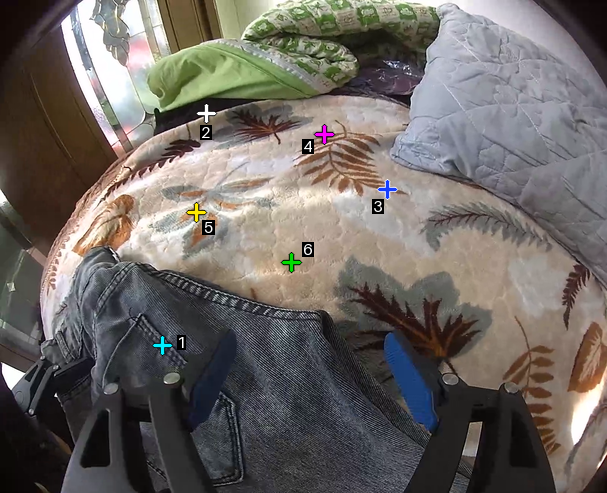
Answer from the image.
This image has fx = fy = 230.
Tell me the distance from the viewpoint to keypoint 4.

Keypoint 4 lies at roughly 30.6 centimetres from the camera.

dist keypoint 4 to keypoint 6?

The distance separating keypoint 4 and keypoint 6 is roughly 22.0 centimetres.

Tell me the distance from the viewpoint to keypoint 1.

The camera is separated from keypoint 1 by 13.4 centimetres.

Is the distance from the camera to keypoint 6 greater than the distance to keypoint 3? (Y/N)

N.

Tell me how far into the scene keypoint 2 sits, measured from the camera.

Keypoint 2 sits 31.9 centimetres from the camera.

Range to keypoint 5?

Relative to the camera, keypoint 5 sits at a depth of 25.0 centimetres.

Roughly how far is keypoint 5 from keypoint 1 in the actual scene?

Measured point to point, keypoint 5 and keypoint 1 are 16.9 centimetres apart.

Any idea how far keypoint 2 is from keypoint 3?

The real-world distance between keypoint 2 and keypoint 3 is approximately 33.6 centimetres.

